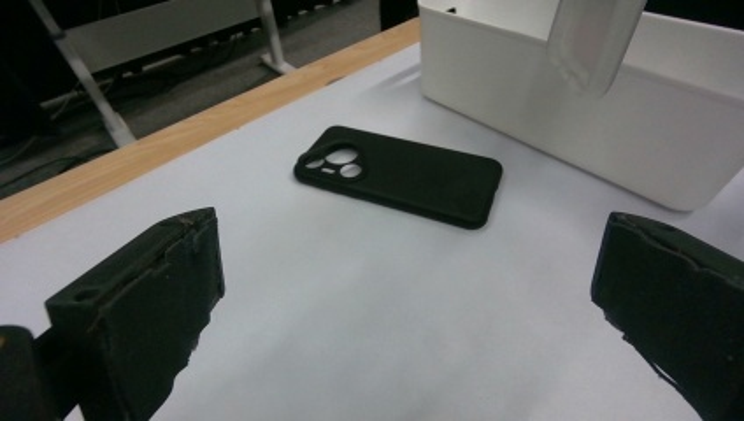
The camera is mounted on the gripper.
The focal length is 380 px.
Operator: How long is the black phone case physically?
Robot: ~0.156 m
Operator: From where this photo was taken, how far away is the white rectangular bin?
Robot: ~0.254 m
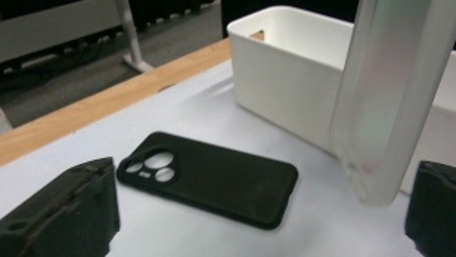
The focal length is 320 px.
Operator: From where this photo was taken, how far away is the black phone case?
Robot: ~0.286 m
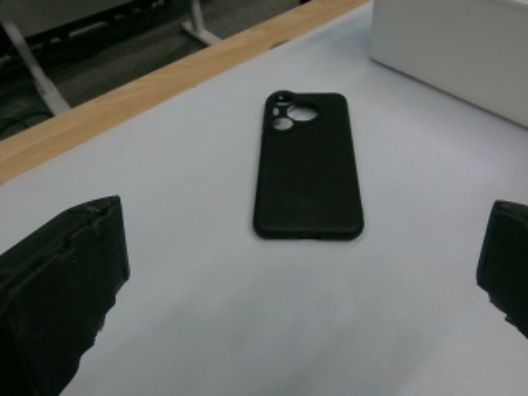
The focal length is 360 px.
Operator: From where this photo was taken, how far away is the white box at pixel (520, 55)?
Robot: ~0.275 m
